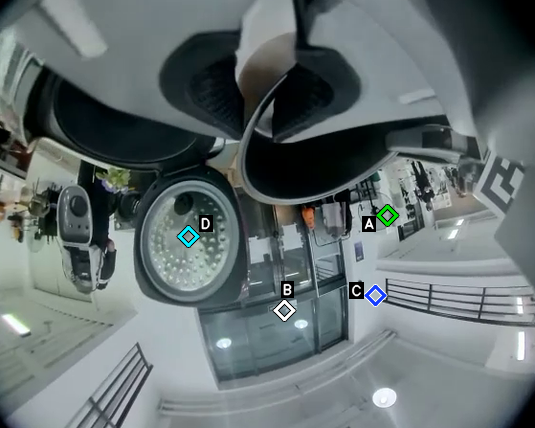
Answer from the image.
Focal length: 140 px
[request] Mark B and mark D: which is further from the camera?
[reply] My answer is mark B.
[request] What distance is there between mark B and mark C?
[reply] About 8.3 feet apart.
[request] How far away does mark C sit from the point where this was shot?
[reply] Close to 10.3 feet.
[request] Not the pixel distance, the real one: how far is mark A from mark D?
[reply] About 14.4 feet.
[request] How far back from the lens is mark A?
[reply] The depth is 10.5 feet.
